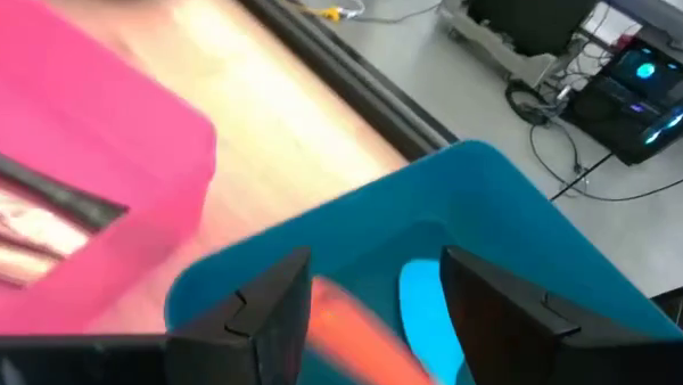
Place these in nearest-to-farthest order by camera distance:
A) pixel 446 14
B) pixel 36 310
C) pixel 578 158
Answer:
1. pixel 36 310
2. pixel 578 158
3. pixel 446 14

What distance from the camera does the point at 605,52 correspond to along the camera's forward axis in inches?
80.02

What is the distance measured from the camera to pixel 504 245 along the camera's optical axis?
228 millimetres

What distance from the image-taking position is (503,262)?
0.231 m

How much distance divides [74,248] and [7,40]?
144 millimetres

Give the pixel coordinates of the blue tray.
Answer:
(509, 206)

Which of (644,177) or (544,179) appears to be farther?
(644,177)

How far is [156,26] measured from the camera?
29.4 centimetres

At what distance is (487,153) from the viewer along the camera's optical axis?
0.714 ft

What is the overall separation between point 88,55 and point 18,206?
0.084 meters

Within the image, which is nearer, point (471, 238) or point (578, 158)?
point (471, 238)

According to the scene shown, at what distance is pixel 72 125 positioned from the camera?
8.74 inches

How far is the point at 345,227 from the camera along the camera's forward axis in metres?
0.188

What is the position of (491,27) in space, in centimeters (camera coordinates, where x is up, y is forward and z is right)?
(89.9, 201.7, 81.8)

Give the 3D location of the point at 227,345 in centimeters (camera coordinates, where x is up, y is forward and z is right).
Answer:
(-2.0, 4.7, -1.5)

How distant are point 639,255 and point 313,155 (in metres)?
1.893

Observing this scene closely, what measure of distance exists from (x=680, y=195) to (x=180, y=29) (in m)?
2.522

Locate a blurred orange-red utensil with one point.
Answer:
(356, 330)

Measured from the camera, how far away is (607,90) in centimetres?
190.2
